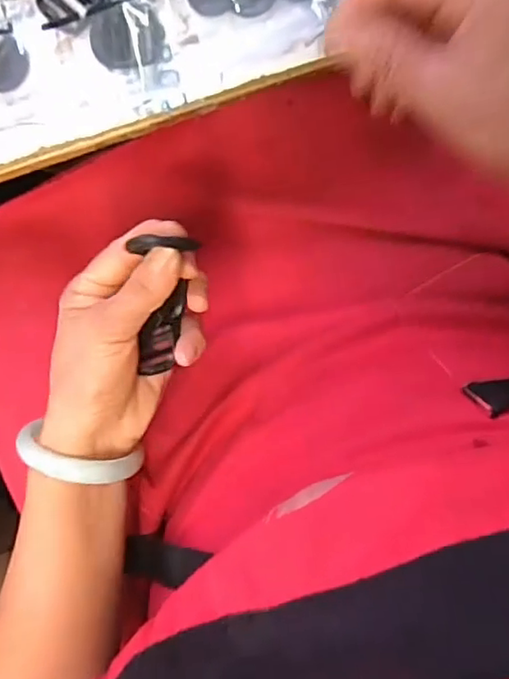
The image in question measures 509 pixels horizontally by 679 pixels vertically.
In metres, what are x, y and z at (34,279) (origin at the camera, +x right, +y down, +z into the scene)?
(-0.161, -0.044, 0.426)

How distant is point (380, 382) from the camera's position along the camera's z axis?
0.350 meters

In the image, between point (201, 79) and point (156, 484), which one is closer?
point (201, 79)

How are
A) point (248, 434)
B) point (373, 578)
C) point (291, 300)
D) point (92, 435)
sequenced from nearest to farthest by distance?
point (373, 578) < point (92, 435) < point (248, 434) < point (291, 300)

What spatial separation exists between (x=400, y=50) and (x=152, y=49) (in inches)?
5.75

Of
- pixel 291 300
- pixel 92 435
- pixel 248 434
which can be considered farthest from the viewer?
pixel 291 300

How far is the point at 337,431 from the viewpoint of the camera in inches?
13.14

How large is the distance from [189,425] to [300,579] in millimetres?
163

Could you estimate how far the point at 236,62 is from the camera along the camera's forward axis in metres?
0.332

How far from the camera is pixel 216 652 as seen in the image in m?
0.246

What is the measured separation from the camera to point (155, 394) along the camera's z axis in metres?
0.338

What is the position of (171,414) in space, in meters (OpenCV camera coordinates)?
(-0.056, 0.050, 0.400)

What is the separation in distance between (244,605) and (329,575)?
0.134ft

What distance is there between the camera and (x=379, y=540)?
0.232 m

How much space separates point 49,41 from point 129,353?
0.182 m

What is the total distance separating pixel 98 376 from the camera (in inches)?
12.05

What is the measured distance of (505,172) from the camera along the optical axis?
0.827 feet

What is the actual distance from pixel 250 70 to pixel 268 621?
0.282m

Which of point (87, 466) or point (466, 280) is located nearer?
point (87, 466)

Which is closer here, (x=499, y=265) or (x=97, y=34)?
(x=97, y=34)

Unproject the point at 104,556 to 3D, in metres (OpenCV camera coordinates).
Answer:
(-0.082, 0.118, 0.327)

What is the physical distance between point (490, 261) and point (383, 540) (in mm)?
230

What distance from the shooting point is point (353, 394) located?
35.0 centimetres
